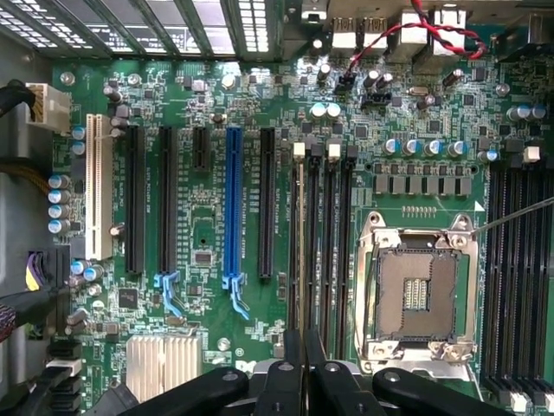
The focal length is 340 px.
In this photo, does pixel (379, 352) lie less than 30 cm from the point the shot was taken from?
A. Yes B. No
A. Yes

Pixel (61, 294) is less than 10 cm from camera, true?
A. No B. Yes
A. No

How far does the camera sit from pixel (60, 286)?
A. 79.7 cm B. 20.6 cm C. 32.3 cm D. 50.7 cm
B. 20.6 cm

How distant is pixel (388, 107) from pixel (379, 352)?
A. 15.4 cm B. 9.0 cm
A. 15.4 cm

So how far away from us is pixel (388, 107) in this picture?
A. 14.5 cm B. 21.3 cm
B. 21.3 cm

What is the distance between the camera and pixel (266, 357)?
A. 21.9 cm B. 46.8 cm C. 10.3 cm D. 99.6 cm
A. 21.9 cm

Tell me the distance from the viewpoint to pixel (203, 211).
A. 21.6 cm B. 10.5 cm C. 5.1 cm
A. 21.6 cm

